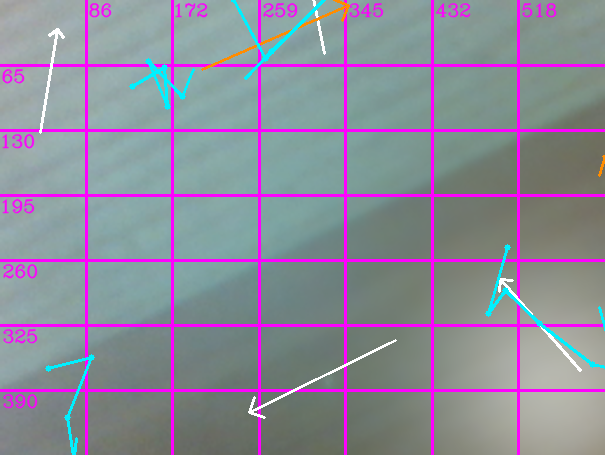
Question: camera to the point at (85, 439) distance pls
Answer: 0.158 m from the camera.

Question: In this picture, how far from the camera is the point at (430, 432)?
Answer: The camera is 0.157 m from the point at (430, 432).

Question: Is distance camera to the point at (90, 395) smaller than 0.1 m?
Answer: No.

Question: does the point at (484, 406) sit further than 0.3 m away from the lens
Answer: No.

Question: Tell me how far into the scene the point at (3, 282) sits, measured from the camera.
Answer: The camera is 0.157 m from the point at (3, 282).

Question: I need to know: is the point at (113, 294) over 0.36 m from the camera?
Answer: No.

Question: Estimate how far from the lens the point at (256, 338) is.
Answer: Its depth is about 0.157 m.

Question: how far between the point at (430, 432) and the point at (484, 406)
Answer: Somewhere around 0.007 m.

